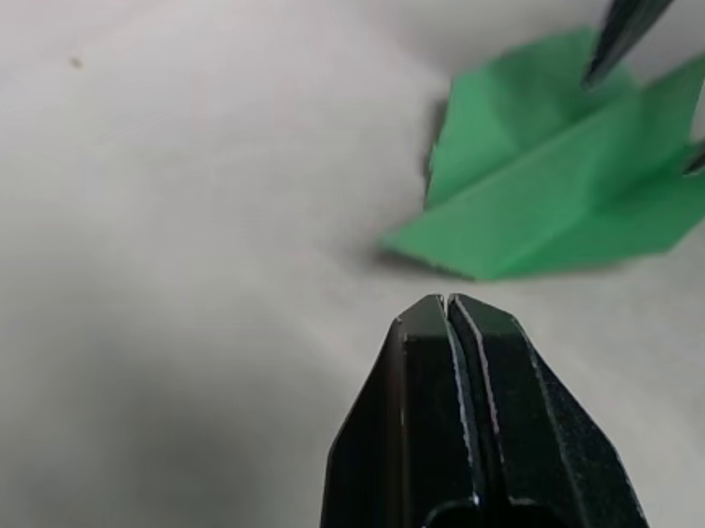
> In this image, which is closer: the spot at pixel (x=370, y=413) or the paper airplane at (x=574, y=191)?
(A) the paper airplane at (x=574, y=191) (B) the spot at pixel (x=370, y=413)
(B) the spot at pixel (x=370, y=413)
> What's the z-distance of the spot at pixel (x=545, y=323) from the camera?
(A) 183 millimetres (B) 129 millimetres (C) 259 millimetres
(A) 183 millimetres
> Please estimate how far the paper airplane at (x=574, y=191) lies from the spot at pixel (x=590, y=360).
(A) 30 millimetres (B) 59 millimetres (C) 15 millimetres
(B) 59 millimetres
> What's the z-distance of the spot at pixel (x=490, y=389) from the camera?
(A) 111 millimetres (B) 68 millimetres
(B) 68 millimetres
